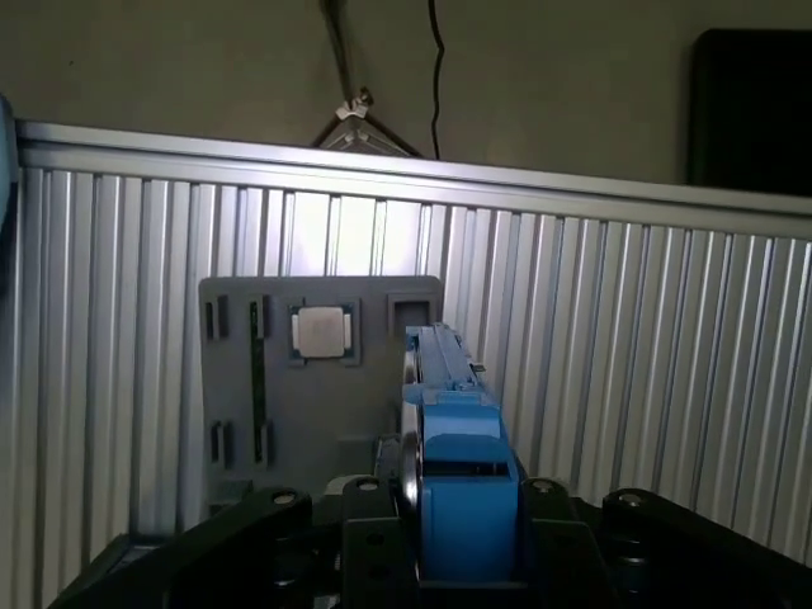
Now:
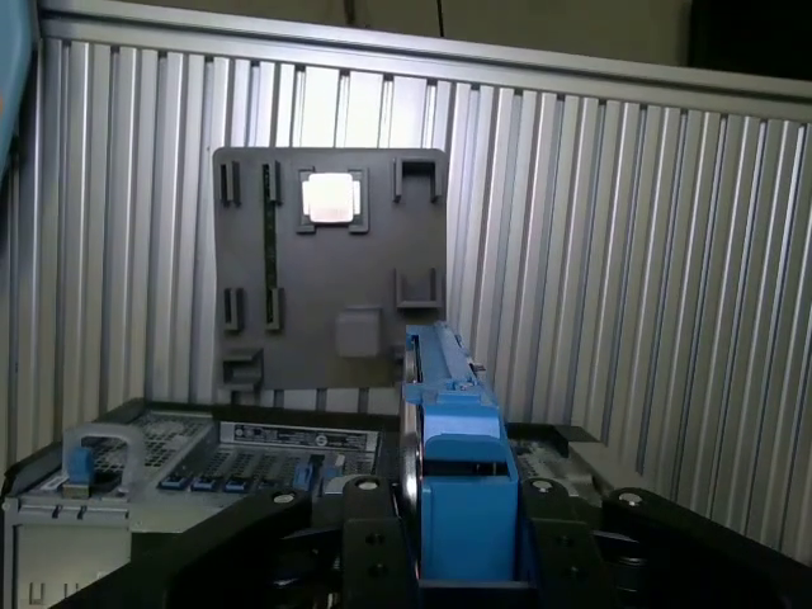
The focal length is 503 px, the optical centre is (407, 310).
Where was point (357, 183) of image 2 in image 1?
[348, 316]
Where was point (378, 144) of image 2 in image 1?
[371, 270]
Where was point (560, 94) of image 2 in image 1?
[559, 216]
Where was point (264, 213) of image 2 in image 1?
[252, 349]
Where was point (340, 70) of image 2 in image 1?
[330, 194]
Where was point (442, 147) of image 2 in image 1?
[437, 273]
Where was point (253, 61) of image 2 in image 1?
[239, 187]
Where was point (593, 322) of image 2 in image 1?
[593, 447]
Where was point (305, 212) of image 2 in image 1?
[294, 346]
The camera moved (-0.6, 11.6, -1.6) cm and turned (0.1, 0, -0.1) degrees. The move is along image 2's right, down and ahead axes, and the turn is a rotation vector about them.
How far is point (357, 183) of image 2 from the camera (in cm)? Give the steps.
Same point in image 1: (348, 316)
Lens distortion: small
With the camera's turn undone = (348, 316) rotated by (-0.1, 0, 0.1) degrees = (348, 317)
Shift in y = 317 - 183 = 134 px
Pixels from centre = 317 - 310 = 7 px
Depth = (focal length * move down - pixels from centre * move ahead) / shift = (503 * 11.6 - 7 * (-1.6)) / 134 = (5834.8 - (-11.2)) / 134 = 5846 / 134 = 43.6 cm
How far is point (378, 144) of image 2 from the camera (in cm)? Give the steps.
Same point in image 1: (371, 270)
Lens distortion: small
With the camera's turn undone = (371, 270) rotated by (-0.1, 0, 0.1) degrees = (371, 271)
Shift in y = 271 - 144 = 127 px
Pixels from centre = 271 - 310 = -39 px
Depth = (focal length * move down - pixels from centre * move ahead) / shift = (503 * 11.6 - (-39) * (-1.6)) / 127 = (5834.8 - 62.4) / 127 = 5772.4 / 127 = 45.5 cm
